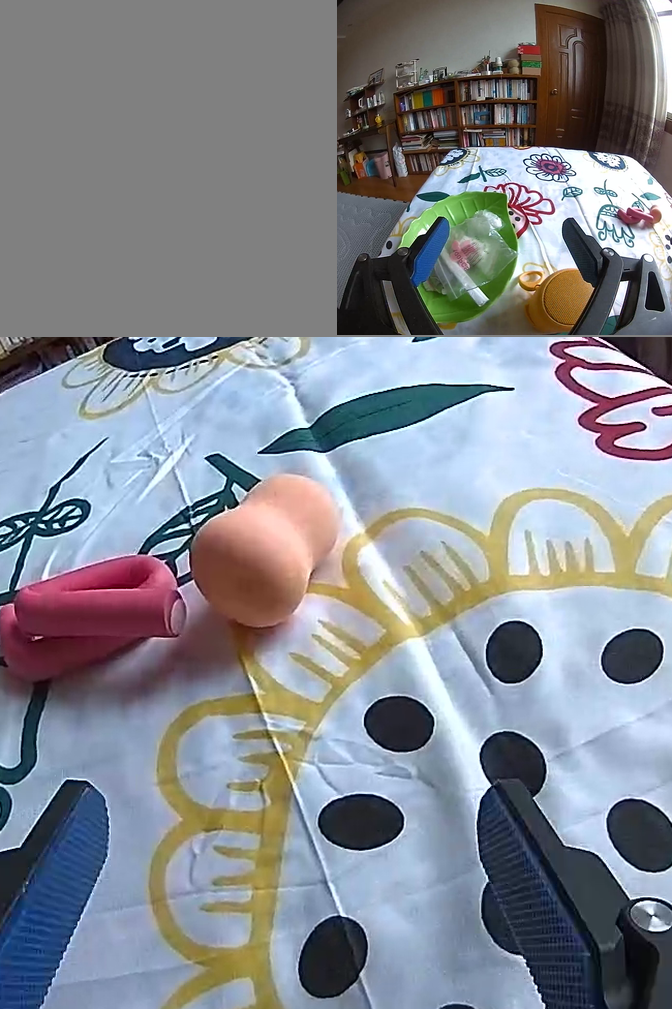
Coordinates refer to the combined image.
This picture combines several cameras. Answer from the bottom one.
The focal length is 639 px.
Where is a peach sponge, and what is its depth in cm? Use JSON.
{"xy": [263, 565], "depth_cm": 18.6}
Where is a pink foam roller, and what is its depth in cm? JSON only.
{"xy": [98, 622], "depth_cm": 20.0}
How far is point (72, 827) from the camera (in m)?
0.099
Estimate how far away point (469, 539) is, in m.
0.203
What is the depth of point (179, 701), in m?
0.197
